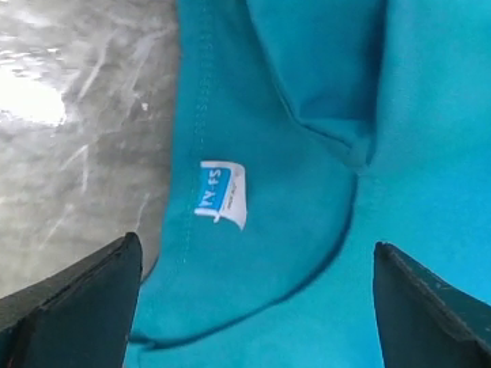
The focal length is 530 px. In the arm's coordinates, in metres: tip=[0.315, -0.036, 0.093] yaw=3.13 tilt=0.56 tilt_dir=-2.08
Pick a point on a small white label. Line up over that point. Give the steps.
Small white label: pixel (222, 178)
Spot straight below the gripper: (209, 160)
Error right in the image ≈ 0.005 m
Error up in the image ≈ -0.008 m
Image right, in the arm's axes = (cos(yaw), sin(yaw)) = (cos(3.13), sin(3.13)) = (-1.000, 0.012)
Image up, in the arm's axes = (-sin(yaw), cos(yaw)) = (-0.012, -1.000)
Move = error right · image right + error up · image up = 0.005 · (-1.000, 0.012) + (-0.008) · (-0.012, -1.000) = (-0.005, 0.008) m
Target = tip + move = (0.315, -0.036) + (-0.005, 0.008) = (0.310, -0.028) m
Length of the move = √((-0.005)² + 0.008²) = 0.009 m
Lined up already (within 0.02 m)? 0.009 < 0.02, so yes
